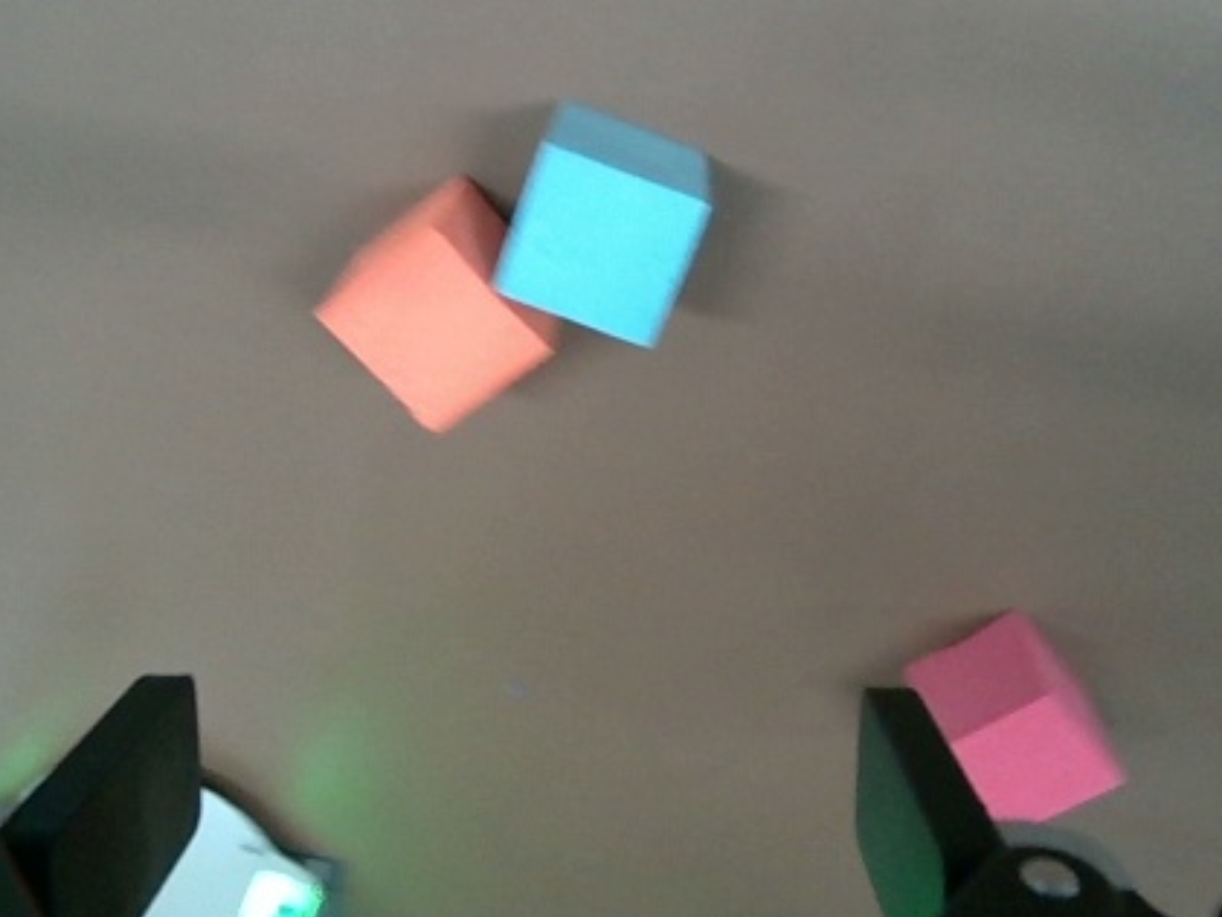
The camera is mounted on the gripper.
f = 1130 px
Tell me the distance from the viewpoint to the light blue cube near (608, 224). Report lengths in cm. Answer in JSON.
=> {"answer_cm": 38.9}
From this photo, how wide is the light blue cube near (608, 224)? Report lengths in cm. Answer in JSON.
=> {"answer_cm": 6.2}
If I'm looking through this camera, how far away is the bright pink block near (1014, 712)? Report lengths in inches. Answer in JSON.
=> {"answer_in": 18.3}
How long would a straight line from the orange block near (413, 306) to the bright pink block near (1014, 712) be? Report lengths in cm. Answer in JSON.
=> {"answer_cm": 29.8}
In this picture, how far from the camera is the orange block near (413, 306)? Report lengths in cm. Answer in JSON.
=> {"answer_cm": 40.7}
